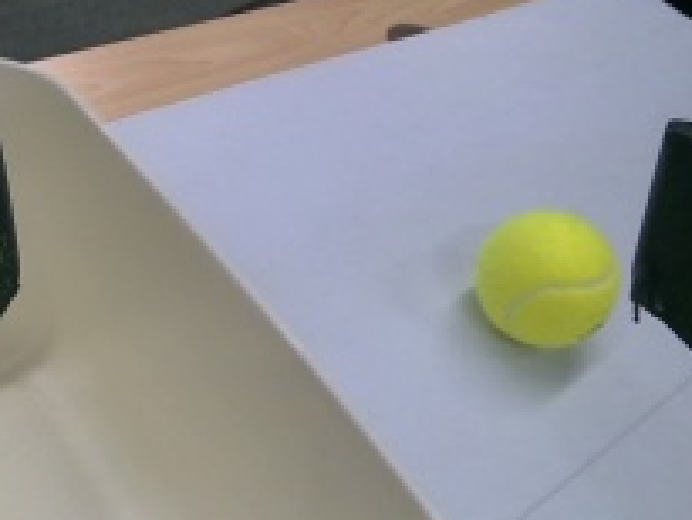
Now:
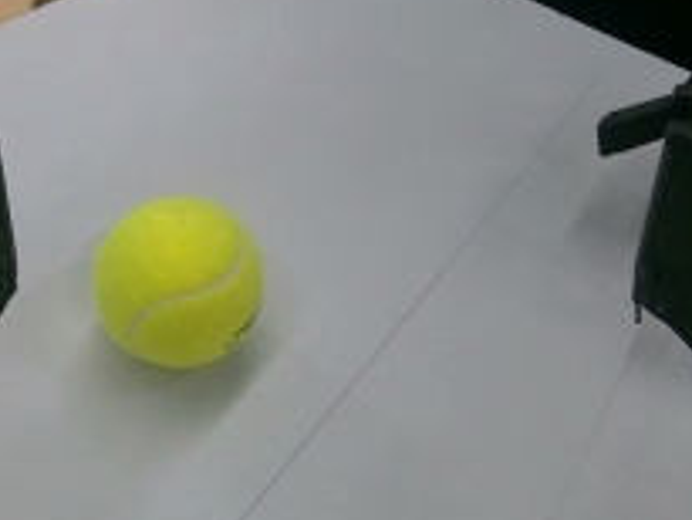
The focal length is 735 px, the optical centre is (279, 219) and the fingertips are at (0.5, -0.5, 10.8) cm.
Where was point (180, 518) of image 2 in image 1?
[528, 461]
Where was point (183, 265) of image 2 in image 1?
[573, 263]
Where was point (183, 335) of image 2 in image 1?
[559, 319]
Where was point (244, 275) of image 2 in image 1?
[614, 282]
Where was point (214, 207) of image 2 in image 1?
[589, 224]
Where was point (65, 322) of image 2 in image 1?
[435, 293]
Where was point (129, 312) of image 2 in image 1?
[520, 292]
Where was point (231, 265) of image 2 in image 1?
[607, 272]
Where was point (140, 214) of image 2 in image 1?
[534, 217]
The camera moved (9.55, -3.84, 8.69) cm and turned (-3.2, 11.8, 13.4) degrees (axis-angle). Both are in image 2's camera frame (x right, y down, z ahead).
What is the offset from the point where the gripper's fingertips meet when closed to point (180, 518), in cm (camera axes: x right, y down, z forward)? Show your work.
Same point in image 1: (528, 461)
Lens distortion: small
Corrected for the turn = (528, 461) rotated by (3.2, -11.8, -13.4) degrees = (408, 363)
Parallax in x = 408 - 180 = 228 px
Pixels from centre = 408 - 279 = 129 px
Depth = (focal length * move right - pixels from centre * move ahead) / parallax = (735 * 9.55 - 129 * 8.69) / 228 = (7019.25 - 1121.01) / 228 = 5898.24 / 228 = 25.9 cm
Right of the camera = (x - centre x) * depth / focal length = (180 - 279) * 25.9 / 735 = -3.5 cm
Down from the camera = (y - centre y) * depth / focal length = (518 - 219) * 25.9 / 735 = 10.5 cm
From the fingertips = (right, down, depth) - fingertips = (-3.5, 10.5, 25.9) - (0.5, -0.5, 10.8) = (-4.0, 11.0, 15.1) cm
If I closed now, would that point be between the fingertips? no
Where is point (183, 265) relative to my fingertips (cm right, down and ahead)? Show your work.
Same point in image 1: (573, 263)
Lens distortion: small
Corrected for the turn = (573, 263) rotated by (3.2, -11.8, -13.4) degrees = (407, 172)
Parallax in x = 407 - 183 = 224 px
Pixels from centre = 407 - 279 = 128 px
Depth = (focal length * move right - pixels from centre * move ahead) / parallax = (735 * 9.55 - 128 * 8.69) / 224 = (7019.25 - 1112.32) / 224 = 5906.93 / 224 = 26.4 cm
Right of the camera = (x - centre x) * depth / focal length = (183 - 279) * 26.4 / 735 = -3.4 cm
Down from the camera = (y - centre y) * depth / focal length = (265 - 219) * 26.4 / 735 = 1.7 cm
From the fingertips = (right, down, depth) - fingertips = (-3.4, 1.7, 26.4) - (0.5, -0.5, 10.8) = (-3.9, 2.2, 15.6) cm
If I closed now, would that point be between the fingertips? no
